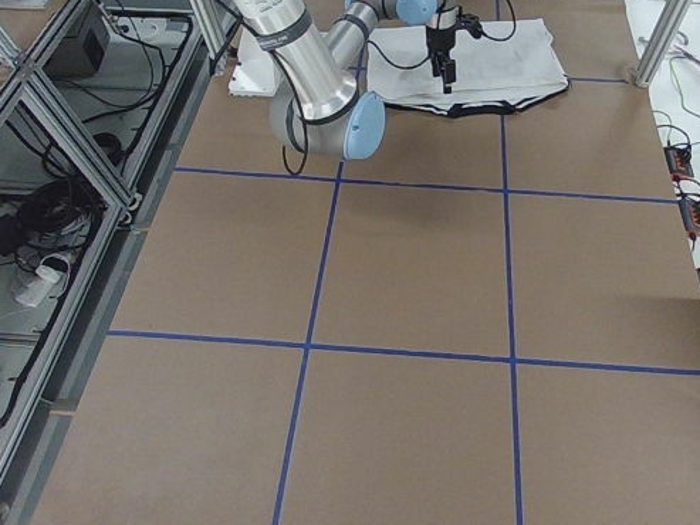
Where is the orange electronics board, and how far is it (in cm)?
(679, 163), 138.1 cm
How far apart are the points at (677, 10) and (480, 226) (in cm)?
69.4
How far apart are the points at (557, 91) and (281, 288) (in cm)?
87.7
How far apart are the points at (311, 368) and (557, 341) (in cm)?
48.0
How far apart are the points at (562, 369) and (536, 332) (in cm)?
8.3
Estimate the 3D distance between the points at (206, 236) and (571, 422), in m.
0.839
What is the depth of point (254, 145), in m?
1.320
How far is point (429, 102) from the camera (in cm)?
139.9
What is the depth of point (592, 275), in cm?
111.5
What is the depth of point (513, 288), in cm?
109.6
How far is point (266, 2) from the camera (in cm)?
70.0
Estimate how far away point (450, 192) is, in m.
1.237
